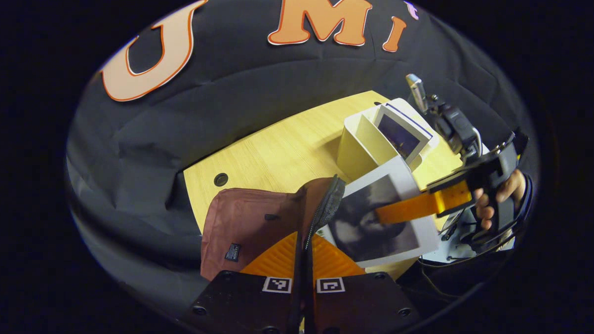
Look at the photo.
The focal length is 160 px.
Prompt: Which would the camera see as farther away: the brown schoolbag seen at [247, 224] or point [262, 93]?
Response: Point [262, 93] lies farther out.

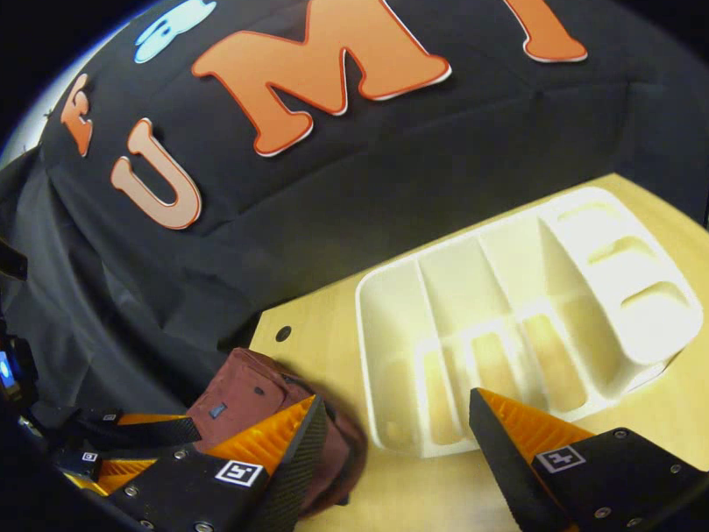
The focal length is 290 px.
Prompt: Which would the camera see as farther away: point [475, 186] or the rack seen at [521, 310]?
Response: Point [475, 186] lies farther out.

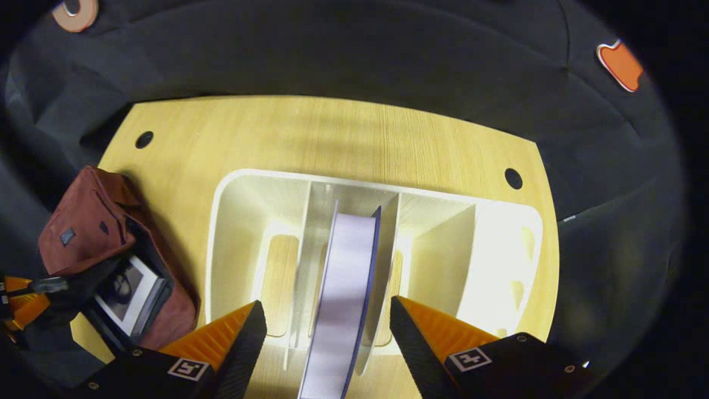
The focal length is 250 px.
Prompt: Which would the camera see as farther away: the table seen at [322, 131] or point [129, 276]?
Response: The table seen at [322, 131] lies farther out.

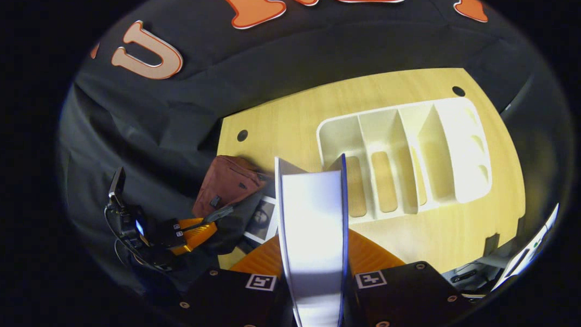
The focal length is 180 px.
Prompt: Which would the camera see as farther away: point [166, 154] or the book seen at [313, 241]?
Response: Point [166, 154] lies farther out.

